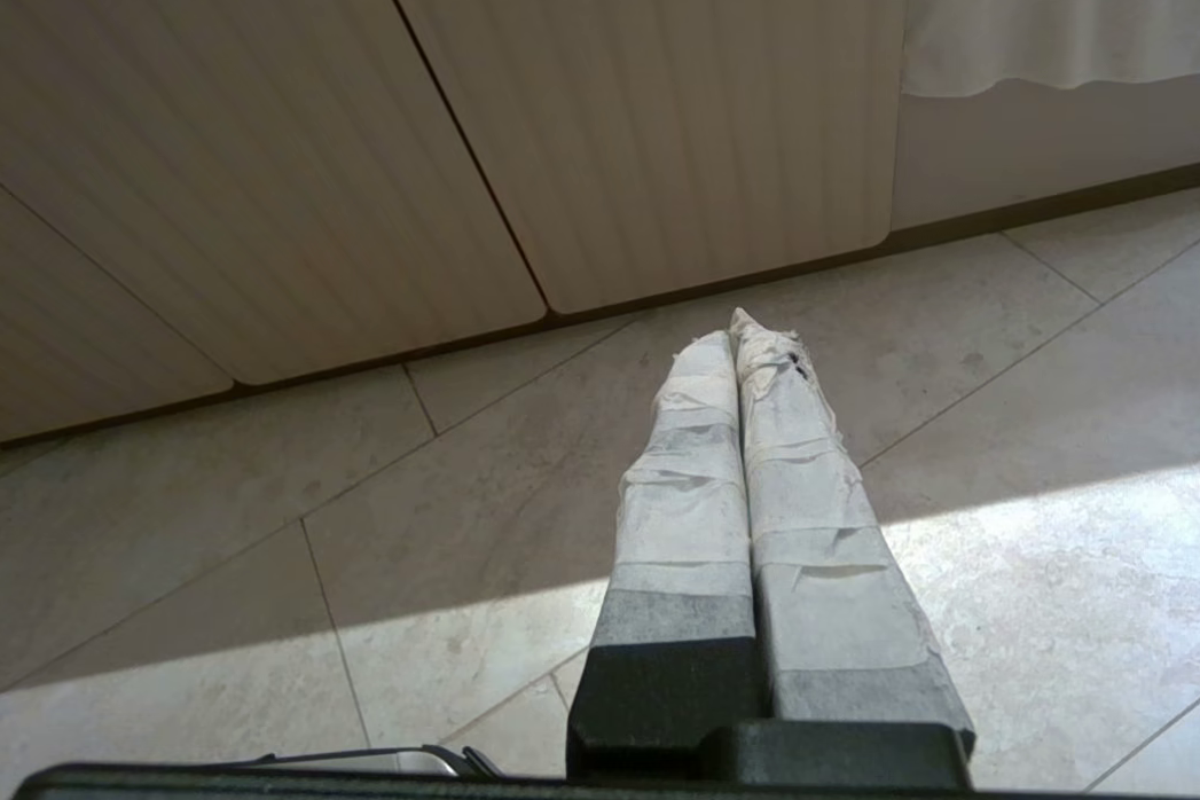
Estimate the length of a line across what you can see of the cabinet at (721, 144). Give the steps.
True span ≈ 42.7 cm
Edge pixels: (471, 144), (895, 144)
Apparent span = 895 - 471 = 424 px
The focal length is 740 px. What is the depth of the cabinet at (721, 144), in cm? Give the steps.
Depth = focal length · true span / apparent span = 740 · 42.7 / 424 = 74.5 cm
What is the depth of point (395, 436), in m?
0.925
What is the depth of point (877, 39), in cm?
66.1
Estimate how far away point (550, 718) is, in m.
0.701
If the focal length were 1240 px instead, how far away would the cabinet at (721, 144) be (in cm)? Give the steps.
Depth = focal length · true span / apparent span = 1240 · 42.7 / 424 = 124.9 cm
